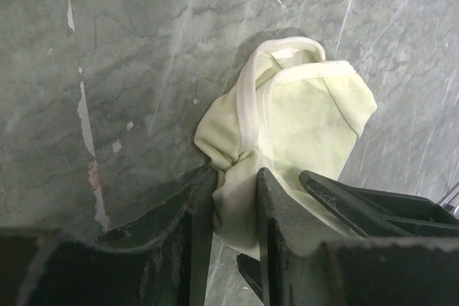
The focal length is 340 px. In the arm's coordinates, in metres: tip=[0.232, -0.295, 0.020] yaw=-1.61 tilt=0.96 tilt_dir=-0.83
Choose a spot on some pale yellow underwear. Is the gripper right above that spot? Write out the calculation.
Pale yellow underwear: at (293, 112)
Spot straight below the gripper: (234, 171)
Offset right in the image ≈ 0.039 m
Offset up in the image ≈ 0.022 m
Image right, in the arm's axes = (cos(yaw), sin(yaw)) = (cos(-1.61), sin(-1.61)) = (-0.039, -0.999)
Image up, in the arm's axes = (-sin(yaw), cos(yaw)) = (0.999, -0.039)
Move = offset right × image right + offset up × image up = 0.039 × (-0.039, -0.999) + 0.022 × (0.999, -0.039) = (0.020, -0.040) m
New position = tip + move = (0.232, -0.295) + (0.020, -0.040) = (0.252, -0.335) m
Length of the move = √(0.020² + (-0.040)²) = 0.045 m
Lined up (within 0.02 m)? 0.045 ≥ 0.02, so no
